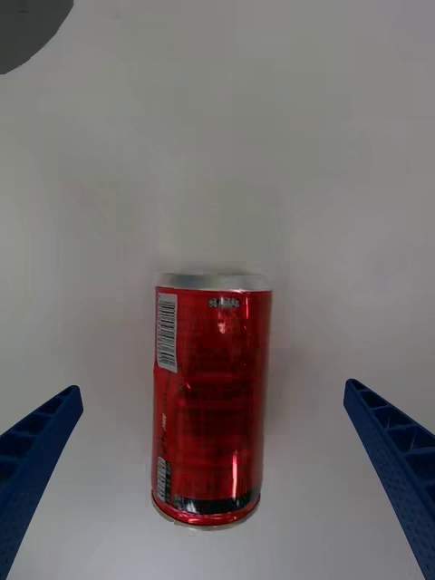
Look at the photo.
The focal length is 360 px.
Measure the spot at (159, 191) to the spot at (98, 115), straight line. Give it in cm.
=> 5.2 cm.
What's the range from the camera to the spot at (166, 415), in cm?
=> 14.7 cm.
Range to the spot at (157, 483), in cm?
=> 15.2 cm.
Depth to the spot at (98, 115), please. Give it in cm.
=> 18.6 cm.
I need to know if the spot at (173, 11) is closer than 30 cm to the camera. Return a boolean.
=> True
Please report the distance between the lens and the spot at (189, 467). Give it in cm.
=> 14.3 cm.
